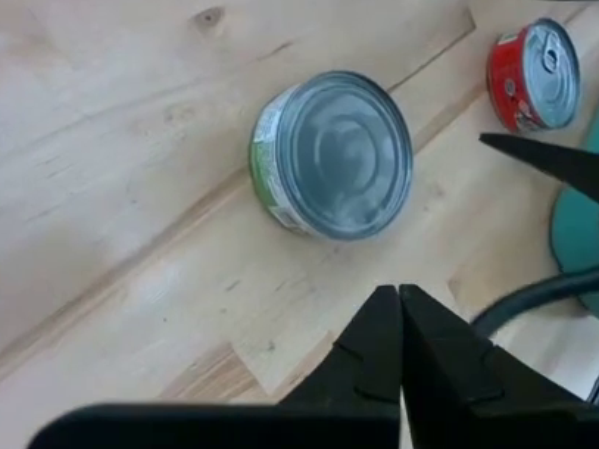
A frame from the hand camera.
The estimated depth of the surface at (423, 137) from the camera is 0.312 m.
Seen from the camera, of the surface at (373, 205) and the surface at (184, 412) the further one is the surface at (373, 205).
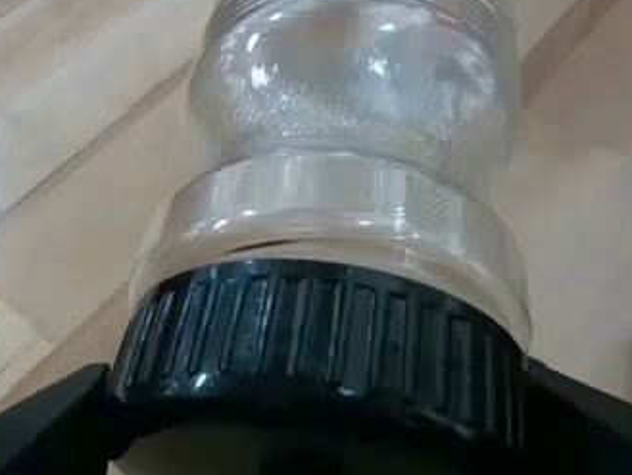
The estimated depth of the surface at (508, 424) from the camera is 0.082 m.
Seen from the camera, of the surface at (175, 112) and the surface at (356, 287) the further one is the surface at (175, 112).
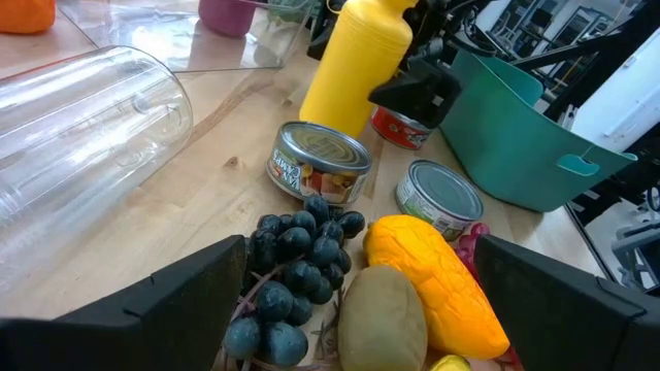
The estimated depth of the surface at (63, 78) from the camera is 0.172 m.
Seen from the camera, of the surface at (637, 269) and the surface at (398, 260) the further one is the surface at (637, 269).
